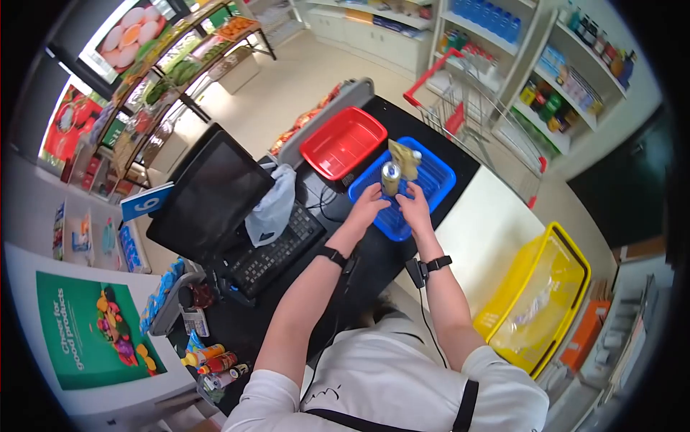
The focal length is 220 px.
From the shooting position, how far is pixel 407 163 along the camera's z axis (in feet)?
2.14

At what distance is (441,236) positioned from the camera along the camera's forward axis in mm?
653

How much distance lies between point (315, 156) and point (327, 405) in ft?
2.63

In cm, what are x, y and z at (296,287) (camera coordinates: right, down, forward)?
(-8.7, 13.9, 39.7)

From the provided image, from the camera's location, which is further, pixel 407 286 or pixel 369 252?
pixel 369 252

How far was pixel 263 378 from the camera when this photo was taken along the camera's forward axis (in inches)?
9.70

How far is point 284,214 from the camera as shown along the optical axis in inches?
29.29

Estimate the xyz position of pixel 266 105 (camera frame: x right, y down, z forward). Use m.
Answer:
(-0.703, -0.992, 1.779)

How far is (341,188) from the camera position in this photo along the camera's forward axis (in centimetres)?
86.8

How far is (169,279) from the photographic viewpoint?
0.62 meters

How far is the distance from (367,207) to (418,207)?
0.14 metres

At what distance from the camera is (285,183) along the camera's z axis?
0.75m

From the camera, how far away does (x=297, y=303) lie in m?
0.38

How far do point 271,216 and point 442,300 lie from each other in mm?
606

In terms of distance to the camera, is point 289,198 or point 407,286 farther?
point 289,198

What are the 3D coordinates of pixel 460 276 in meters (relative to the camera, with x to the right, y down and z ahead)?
(0.379, 0.201, 0.628)

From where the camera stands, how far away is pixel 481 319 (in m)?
0.52

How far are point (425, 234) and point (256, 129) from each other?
1.89 meters

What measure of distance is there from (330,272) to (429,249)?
0.23m

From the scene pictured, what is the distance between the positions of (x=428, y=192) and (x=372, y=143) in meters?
0.27
